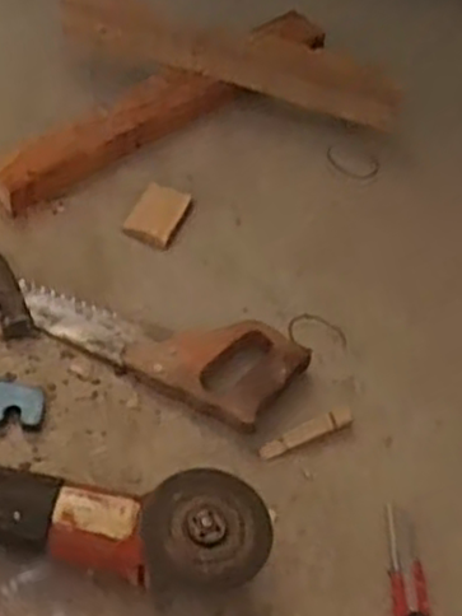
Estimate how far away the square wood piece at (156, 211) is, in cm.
94.4
